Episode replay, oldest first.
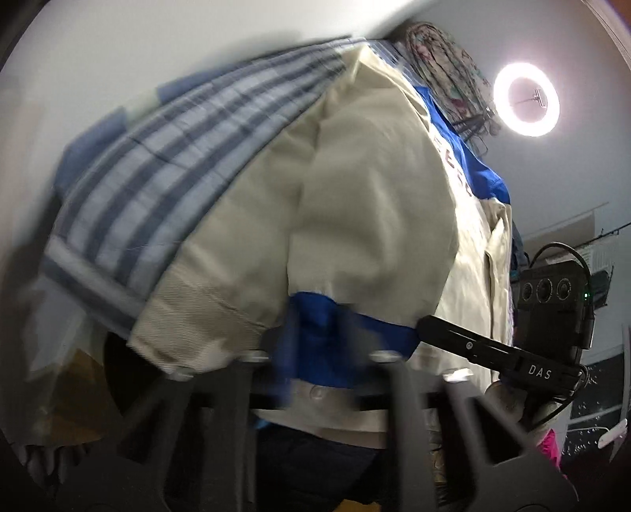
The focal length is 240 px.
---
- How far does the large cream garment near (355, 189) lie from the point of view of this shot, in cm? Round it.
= 15
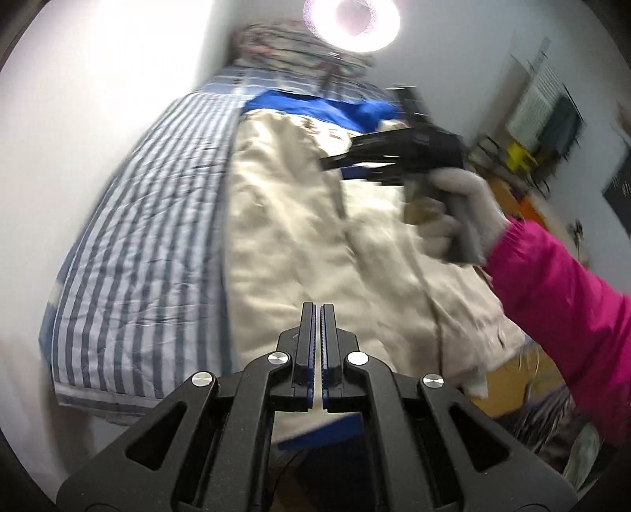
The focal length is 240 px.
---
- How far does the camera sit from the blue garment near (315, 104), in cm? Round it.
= 60
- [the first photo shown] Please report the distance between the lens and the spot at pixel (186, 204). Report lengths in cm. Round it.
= 11
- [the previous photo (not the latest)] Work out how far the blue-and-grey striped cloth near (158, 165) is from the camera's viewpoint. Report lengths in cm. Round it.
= 11
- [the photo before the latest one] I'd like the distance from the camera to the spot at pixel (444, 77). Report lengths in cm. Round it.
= 87
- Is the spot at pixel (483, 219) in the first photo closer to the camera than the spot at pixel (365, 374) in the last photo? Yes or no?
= no
